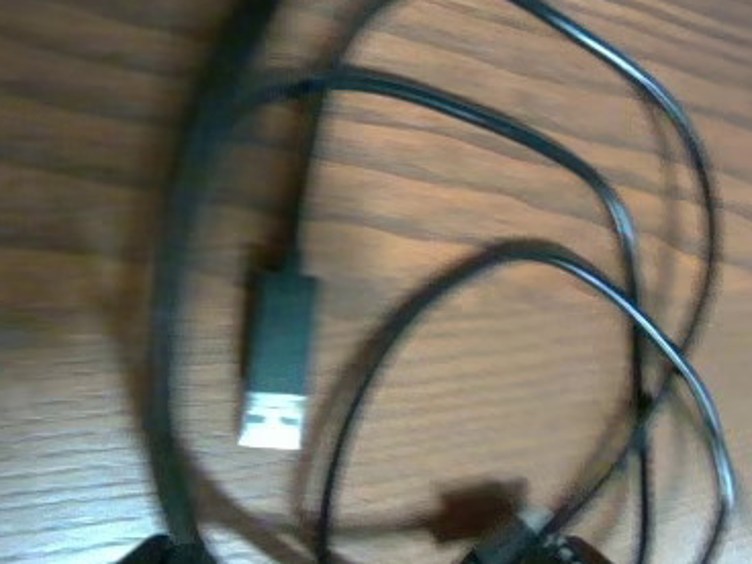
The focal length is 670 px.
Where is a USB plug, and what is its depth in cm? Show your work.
Position in the image: (278, 330)
Edge pixels: (270, 448), (284, 271)
Size in the image = √((284 - 270)² + (448 - 271)²) = 178 px
True size ≈ 4.1 cm
Depth = focal length · true size / size in the image = 670 · 4.1 / 178 = 15.4 cm
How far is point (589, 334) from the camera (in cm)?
20.3
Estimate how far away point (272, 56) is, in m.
0.148
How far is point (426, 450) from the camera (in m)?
0.177
